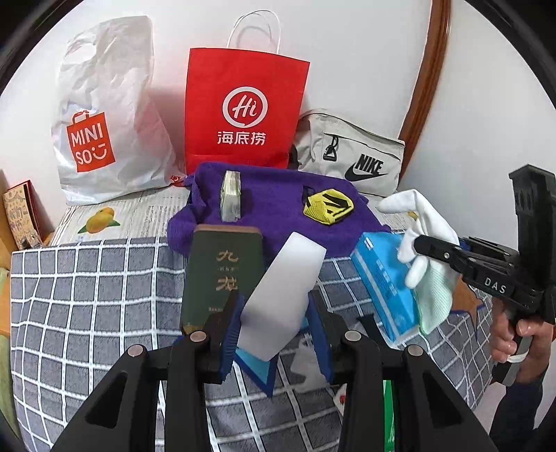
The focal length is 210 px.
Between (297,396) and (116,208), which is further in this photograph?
(116,208)

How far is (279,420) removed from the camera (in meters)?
0.148

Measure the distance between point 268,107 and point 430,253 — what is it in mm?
366

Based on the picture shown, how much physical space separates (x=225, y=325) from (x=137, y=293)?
18.7cm

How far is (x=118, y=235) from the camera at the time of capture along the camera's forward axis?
0.265 m

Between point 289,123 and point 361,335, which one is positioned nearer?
point 361,335

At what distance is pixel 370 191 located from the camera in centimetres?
52.0

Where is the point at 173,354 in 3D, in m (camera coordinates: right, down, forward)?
(-0.036, 0.040, 0.062)

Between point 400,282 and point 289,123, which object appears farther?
point 289,123

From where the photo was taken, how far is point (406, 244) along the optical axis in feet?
0.630

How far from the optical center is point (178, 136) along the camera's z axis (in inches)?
15.99

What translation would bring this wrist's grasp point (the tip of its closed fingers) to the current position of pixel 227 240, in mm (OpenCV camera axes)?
(-49, -36, 90)

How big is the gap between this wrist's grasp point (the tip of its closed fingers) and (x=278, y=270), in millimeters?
17

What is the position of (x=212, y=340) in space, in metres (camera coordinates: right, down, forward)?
(-0.024, 0.039, 0.075)

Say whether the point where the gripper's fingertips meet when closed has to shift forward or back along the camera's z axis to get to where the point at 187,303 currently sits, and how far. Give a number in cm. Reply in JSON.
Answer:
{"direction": "forward", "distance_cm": 3.2}

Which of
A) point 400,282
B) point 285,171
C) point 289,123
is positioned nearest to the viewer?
point 400,282

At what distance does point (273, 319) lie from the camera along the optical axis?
114 mm

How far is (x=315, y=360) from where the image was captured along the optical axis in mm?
201

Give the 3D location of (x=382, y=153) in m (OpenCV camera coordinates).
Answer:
(0.285, -0.234, 0.479)

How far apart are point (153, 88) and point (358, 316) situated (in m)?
0.590

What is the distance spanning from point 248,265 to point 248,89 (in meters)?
0.322

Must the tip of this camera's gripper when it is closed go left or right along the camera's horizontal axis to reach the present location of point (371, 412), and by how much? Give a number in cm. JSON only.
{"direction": "right", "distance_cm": 2.6}

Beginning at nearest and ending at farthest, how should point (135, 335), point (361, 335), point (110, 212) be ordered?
1. point (361, 335)
2. point (135, 335)
3. point (110, 212)

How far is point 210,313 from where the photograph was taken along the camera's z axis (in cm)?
16.0

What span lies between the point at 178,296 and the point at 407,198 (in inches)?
10.47

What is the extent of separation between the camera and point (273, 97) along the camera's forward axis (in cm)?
34.1

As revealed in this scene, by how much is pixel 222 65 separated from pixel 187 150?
185mm
